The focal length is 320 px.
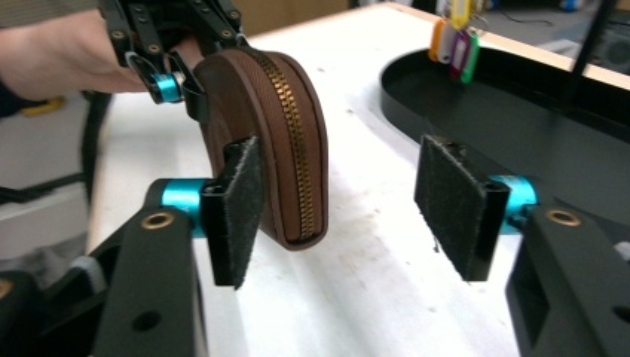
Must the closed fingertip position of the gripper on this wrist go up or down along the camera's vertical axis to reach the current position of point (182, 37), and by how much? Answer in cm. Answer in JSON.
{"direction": "up", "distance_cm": 11.1}

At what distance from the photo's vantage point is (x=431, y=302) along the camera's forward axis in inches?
7.28

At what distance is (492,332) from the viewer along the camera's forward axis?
0.554 ft

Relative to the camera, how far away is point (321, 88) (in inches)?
15.59

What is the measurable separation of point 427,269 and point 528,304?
0.130 meters

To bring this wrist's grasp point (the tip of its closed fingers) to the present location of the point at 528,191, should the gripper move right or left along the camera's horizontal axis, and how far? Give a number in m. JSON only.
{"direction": "right", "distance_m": 0.047}

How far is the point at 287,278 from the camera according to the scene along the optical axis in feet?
0.683

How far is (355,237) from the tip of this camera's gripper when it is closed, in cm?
11.9

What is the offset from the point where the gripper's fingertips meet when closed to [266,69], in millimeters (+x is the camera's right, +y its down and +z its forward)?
(-29, -56, 26)

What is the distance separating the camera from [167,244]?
2.47 inches

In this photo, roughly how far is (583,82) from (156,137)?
42.6 cm

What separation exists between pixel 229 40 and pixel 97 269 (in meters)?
0.176

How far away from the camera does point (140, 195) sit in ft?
0.947

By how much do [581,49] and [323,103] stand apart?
0.778 feet

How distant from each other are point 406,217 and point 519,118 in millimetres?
169

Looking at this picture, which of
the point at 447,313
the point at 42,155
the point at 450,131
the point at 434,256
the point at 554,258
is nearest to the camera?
the point at 554,258

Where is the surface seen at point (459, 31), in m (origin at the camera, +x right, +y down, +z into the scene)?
(0.145, -0.146, 0.318)

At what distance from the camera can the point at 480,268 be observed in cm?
8.3

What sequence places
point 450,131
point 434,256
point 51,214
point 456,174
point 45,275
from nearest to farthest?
point 456,174
point 434,256
point 450,131
point 45,275
point 51,214

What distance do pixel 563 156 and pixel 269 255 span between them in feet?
0.804

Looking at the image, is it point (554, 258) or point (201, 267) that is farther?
point (201, 267)

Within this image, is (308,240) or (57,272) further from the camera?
(57,272)

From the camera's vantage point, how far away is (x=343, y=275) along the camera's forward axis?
0.671 feet

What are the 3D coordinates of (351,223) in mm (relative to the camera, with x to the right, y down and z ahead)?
(27, 32, 235)

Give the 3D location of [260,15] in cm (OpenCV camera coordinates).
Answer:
(-27.3, -84.2, 165.3)

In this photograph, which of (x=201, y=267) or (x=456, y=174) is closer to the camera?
(x=456, y=174)

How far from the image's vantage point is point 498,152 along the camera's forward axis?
0.272 meters
